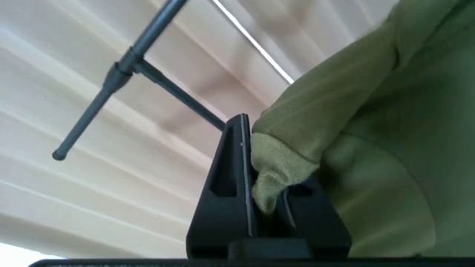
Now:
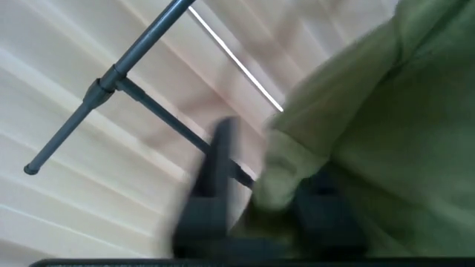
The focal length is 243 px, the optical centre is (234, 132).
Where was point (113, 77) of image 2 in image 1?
[131, 59]
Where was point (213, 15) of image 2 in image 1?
out of view
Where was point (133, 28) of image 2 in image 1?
[146, 11]
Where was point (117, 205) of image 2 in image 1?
[140, 190]
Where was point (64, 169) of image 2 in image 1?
[87, 156]
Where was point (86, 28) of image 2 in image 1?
[100, 14]
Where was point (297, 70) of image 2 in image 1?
[313, 46]
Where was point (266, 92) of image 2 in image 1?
[282, 70]
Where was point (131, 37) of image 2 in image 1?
[144, 21]
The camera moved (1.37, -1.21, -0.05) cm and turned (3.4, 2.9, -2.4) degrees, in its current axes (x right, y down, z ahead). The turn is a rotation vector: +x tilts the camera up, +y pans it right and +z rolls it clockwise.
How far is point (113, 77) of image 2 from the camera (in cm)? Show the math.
Match in image 1: (131, 59)
Lens distortion: small
Corrected for the turn = (131, 59) rotated by (-3.4, -2.9, 2.4) degrees = (121, 69)
Disparity in x = 121 - 113 = 8 px, too small to triangulate
Estimated depth ~ 38.0 cm
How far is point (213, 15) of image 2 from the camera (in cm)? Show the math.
Match in image 1: out of view, so can't triangulate
Estimated depth ~ 56.1 cm
